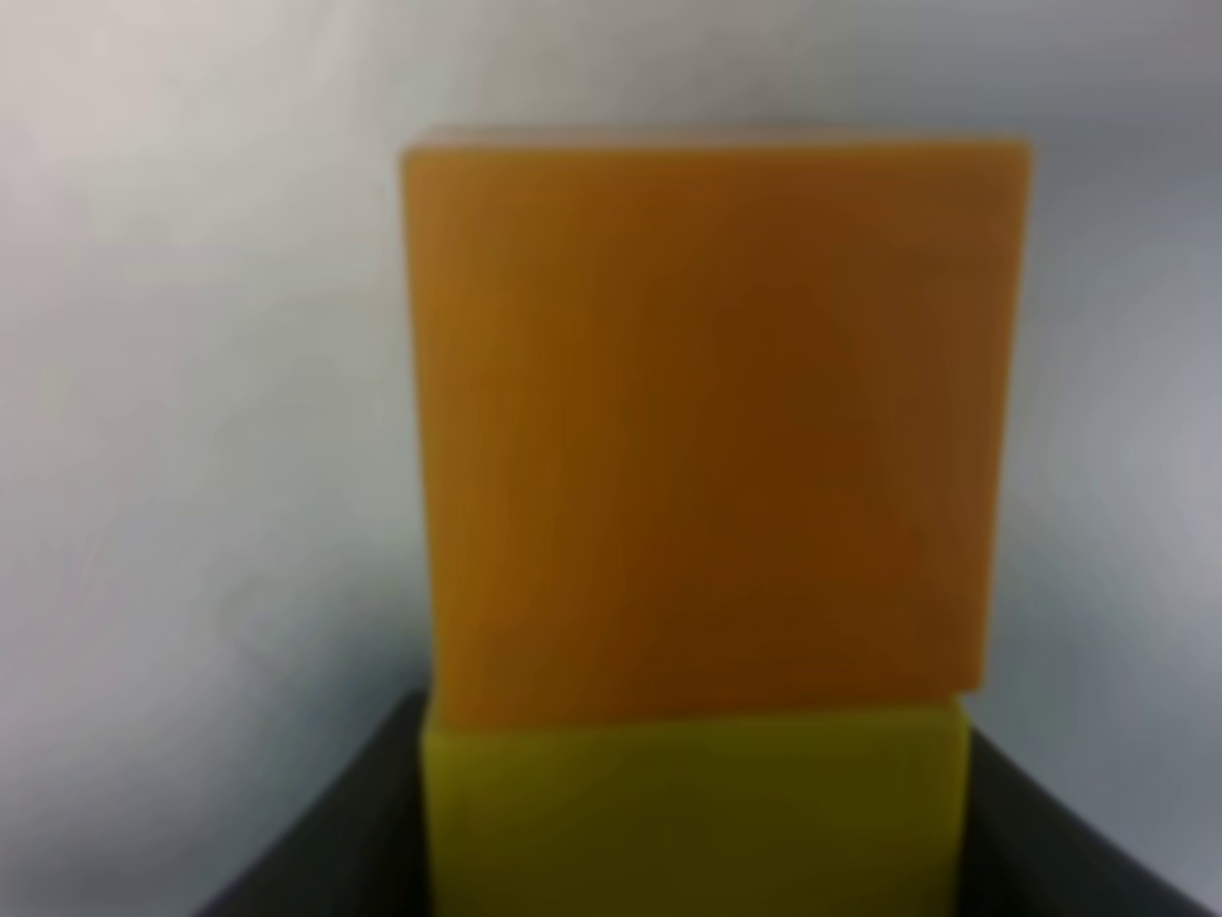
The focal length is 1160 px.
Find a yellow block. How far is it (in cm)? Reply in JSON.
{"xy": [692, 812], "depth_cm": 10.3}
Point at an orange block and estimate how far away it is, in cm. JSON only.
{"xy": [707, 409], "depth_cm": 9.2}
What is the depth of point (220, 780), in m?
0.098
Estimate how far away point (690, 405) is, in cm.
9.2
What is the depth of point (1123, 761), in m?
0.097
